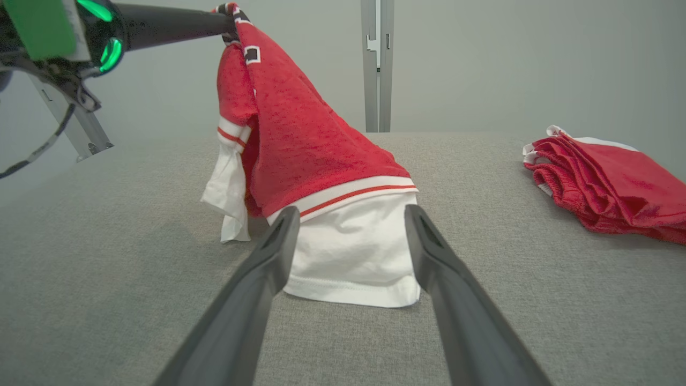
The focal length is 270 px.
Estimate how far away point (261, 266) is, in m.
0.08
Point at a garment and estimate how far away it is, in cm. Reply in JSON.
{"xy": [298, 160], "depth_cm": 20.7}
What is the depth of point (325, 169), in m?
0.21
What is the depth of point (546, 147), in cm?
30.6
